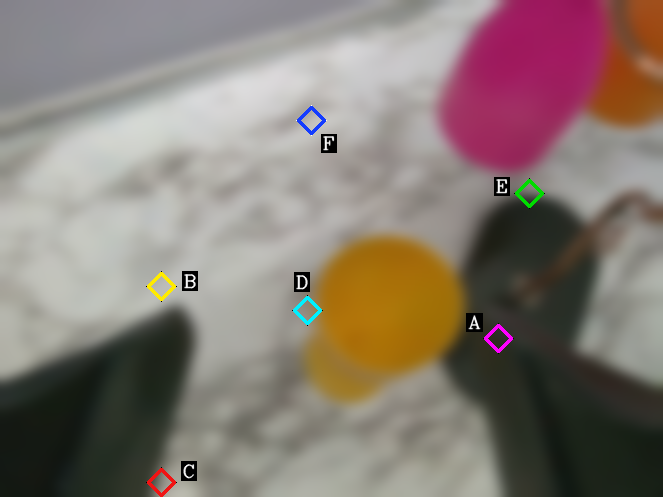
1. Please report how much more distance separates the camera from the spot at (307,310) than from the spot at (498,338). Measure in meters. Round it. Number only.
0.32
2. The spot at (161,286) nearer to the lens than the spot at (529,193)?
yes
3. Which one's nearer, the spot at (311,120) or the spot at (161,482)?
spot at (161,482)
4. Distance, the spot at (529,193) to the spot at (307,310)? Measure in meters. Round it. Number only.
0.27
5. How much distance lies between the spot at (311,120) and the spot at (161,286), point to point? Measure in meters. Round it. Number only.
0.23
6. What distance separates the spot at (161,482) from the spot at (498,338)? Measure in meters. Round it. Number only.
0.34
